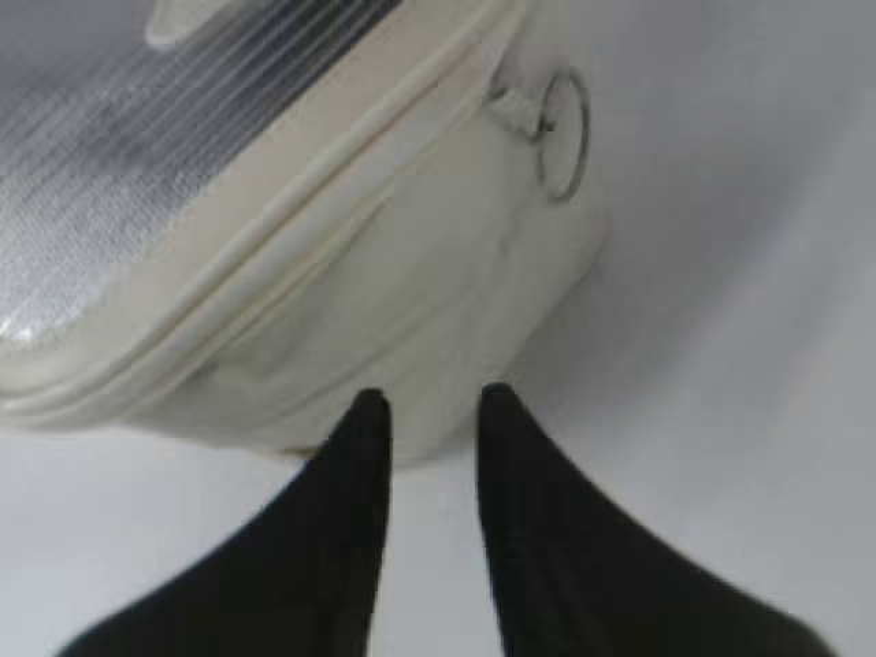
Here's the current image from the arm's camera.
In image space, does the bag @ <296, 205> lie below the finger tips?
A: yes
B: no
B
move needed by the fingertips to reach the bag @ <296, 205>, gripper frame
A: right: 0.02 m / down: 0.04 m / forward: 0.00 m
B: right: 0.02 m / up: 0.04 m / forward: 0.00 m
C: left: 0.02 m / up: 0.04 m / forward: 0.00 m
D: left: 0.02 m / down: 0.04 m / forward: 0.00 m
C
